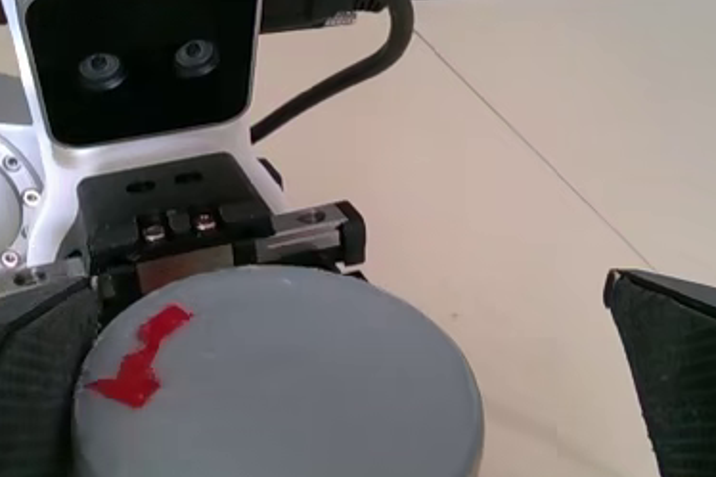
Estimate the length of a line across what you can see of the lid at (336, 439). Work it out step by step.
True size: about 4.4 cm
Edge pixels: (75, 439), (481, 439)
Size in pixels = 481 - 75 = 406 px
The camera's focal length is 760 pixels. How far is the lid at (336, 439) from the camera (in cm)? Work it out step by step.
Depth = focal length * true size / size in pixels = 760 * 4.4 / 406 = 8.2 cm
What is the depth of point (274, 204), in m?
0.171
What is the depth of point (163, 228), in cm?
14.6
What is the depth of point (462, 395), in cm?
8.7
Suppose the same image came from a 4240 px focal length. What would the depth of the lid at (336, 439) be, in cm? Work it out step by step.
Depth = focal length * true size / size in pixels = 4240 * 4.4 / 406 = 46.0 cm
